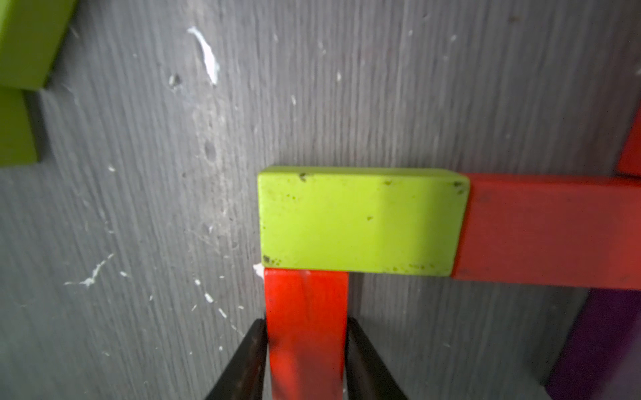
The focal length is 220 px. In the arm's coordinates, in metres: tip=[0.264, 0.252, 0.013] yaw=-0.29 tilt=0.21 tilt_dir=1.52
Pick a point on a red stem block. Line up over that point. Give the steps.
Red stem block: at (548, 228)
Spot straight below the gripper: (310, 329)
Offset right in the picture ≈ 0.065 m
Offset up in the picture ≈ 0.052 m
Picture right, in the arm's axes = (cos(yaw), sin(yaw)) = (cos(-0.29), sin(-0.29)) = (0.958, -0.286)
Picture up, in the arm's axes = (-sin(yaw), cos(yaw)) = (0.286, 0.958)
Move = offset right · picture right + offset up · picture up = 0.065 · (0.958, -0.286) + 0.052 · (0.286, 0.958) = (0.077, 0.031) m
New position = tip + move = (0.264, 0.252) + (0.077, 0.031) = (0.341, 0.283) m
Distance to move = √(0.077² + 0.031²) = 0.083 m
Already lined up (within 0.02 m)? 0.083 ≥ 0.02, so no
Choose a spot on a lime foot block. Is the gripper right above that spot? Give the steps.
Lime foot block: at (360, 221)
Spot straight below the gripper: (310, 329)
Offset right in the picture ≈ 0.015 m
Offset up in the picture ≈ 0.051 m
Picture right, in the arm's axes = (cos(yaw), sin(yaw)) = (cos(-0.29), sin(-0.29)) = (0.958, -0.286)
Picture up, in the arm's axes = (-sin(yaw), cos(yaw)) = (0.286, 0.958)
Move = offset right · picture right + offset up · picture up = 0.015 · (0.958, -0.286) + 0.051 · (0.286, 0.958) = (0.029, 0.045) m
New position = tip + move = (0.264, 0.252) + (0.029, 0.045) = (0.293, 0.297) m
Distance to move = √(0.029² + 0.045²) = 0.054 m
Lined up (within 0.02 m)? 0.054 ≥ 0.02, so no
